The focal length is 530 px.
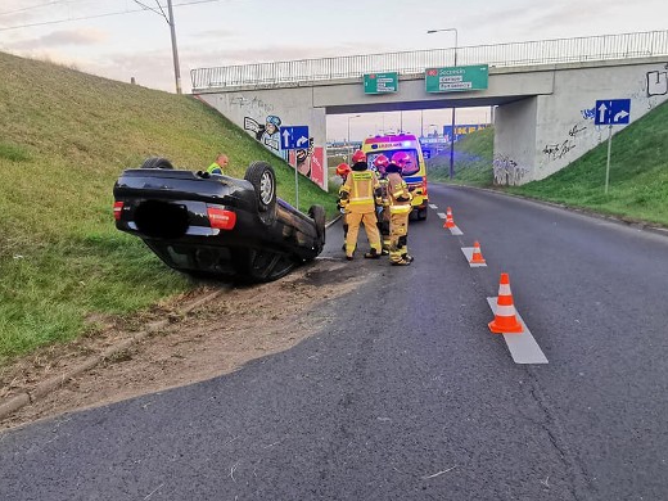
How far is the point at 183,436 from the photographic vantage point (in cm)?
314

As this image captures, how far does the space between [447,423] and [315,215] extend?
569 cm

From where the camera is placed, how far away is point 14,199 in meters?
8.20

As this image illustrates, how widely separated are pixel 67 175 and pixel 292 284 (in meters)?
6.07

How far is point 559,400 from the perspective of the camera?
11.1 feet

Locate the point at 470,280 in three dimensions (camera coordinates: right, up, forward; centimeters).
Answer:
(180, -40, 695)

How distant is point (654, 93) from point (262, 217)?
2644cm

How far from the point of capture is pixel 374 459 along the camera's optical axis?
9.15 feet

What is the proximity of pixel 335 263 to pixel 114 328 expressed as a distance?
418 cm

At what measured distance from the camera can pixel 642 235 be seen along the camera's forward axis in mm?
10686

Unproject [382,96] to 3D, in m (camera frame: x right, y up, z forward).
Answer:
(2.48, 7.89, 27.19)

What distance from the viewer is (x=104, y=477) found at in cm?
276

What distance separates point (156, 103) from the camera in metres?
25.6

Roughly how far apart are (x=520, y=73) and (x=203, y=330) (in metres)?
25.0

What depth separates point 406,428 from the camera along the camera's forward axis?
3.10 m

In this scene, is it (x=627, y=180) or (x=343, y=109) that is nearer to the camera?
(x=627, y=180)

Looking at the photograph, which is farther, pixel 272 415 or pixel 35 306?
pixel 35 306

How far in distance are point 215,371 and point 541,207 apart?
16164mm

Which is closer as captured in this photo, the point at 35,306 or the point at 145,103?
the point at 35,306

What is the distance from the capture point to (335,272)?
795 cm

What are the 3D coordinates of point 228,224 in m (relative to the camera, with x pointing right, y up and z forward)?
(-1.09, 0.27, 5.48)

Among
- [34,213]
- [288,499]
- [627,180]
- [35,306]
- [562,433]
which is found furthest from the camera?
[627,180]

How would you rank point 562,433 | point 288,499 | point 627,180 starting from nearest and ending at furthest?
point 288,499 → point 562,433 → point 627,180
